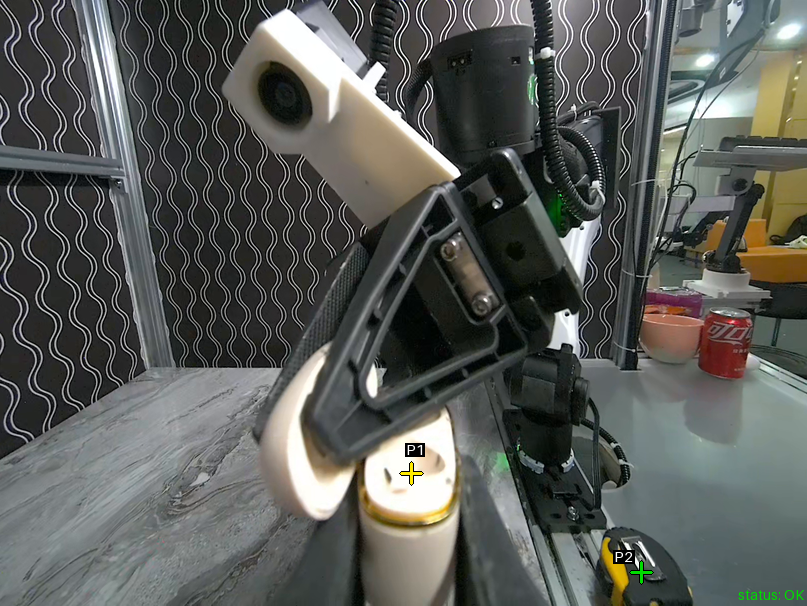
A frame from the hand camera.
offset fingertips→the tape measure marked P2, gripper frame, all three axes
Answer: right: 7.3 inches, down: 9.1 inches, forward: 3.3 inches
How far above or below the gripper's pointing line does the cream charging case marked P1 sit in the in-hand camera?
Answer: up: 0.9 inches
